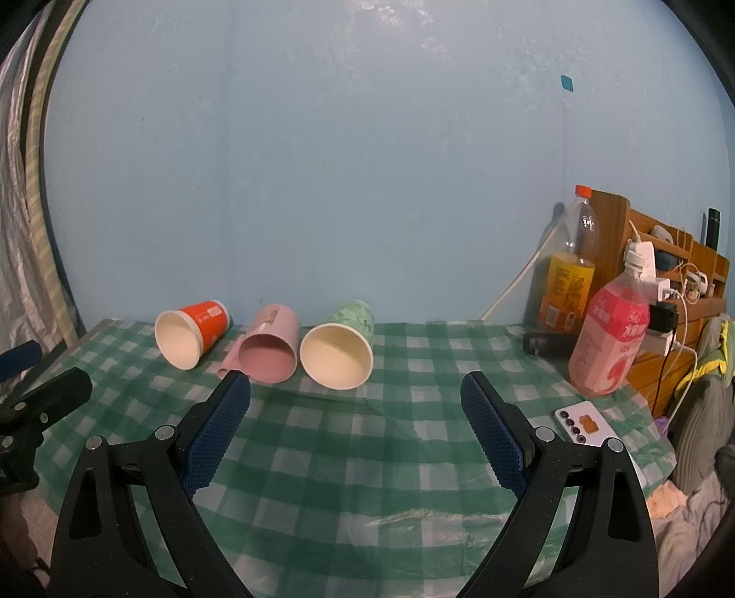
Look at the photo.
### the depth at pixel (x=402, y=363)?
~0.385 m

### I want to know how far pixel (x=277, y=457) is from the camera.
~0.236 m

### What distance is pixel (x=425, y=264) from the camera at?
~0.434 m

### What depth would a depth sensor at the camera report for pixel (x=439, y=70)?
~0.306 m

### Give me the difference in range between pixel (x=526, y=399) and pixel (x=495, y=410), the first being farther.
~0.215 m

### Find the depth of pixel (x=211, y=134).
~0.340 m

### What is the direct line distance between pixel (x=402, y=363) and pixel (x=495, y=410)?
~0.307 m

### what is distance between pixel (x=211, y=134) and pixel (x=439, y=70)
~0.359 m

